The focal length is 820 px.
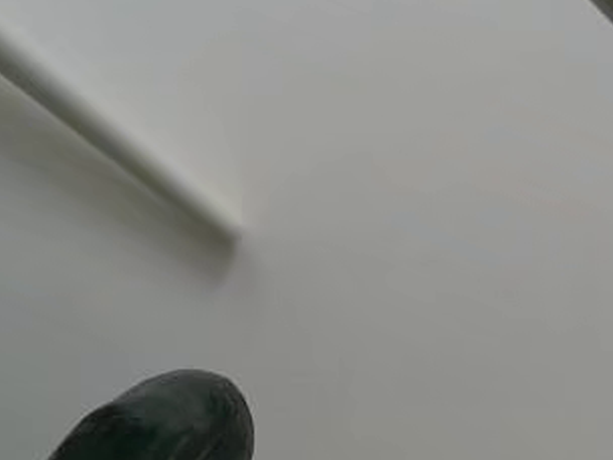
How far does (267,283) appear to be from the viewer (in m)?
0.606

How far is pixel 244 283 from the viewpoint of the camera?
61.2cm

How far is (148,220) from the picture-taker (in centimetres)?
60.7

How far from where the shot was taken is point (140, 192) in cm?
60.6

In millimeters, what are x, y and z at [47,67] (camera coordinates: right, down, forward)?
(-167, -103, 552)

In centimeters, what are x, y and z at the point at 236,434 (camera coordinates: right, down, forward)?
(-0.8, 2.2, 8.8)

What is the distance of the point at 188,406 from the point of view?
8.0 centimetres

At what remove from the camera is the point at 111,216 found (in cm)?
61.0

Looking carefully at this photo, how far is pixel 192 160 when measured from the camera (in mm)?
577

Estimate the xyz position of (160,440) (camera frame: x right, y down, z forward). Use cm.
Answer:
(-1.3, 1.9, 7.3)

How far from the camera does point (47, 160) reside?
0.600m

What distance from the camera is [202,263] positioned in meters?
0.615
